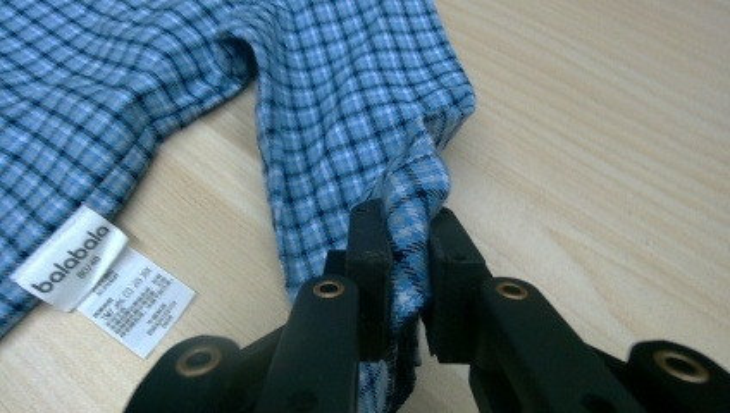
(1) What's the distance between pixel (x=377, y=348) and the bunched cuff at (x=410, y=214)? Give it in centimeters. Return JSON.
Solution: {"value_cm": 3.2}
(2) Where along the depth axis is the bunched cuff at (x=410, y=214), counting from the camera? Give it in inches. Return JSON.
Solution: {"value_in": 3.6}
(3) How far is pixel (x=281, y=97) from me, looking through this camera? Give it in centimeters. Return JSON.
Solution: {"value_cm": 15.4}
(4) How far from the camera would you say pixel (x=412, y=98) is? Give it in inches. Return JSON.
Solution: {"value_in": 5.9}
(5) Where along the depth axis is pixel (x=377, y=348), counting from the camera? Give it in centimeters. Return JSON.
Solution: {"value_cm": 7.7}
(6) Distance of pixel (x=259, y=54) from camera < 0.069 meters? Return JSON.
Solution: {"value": false}
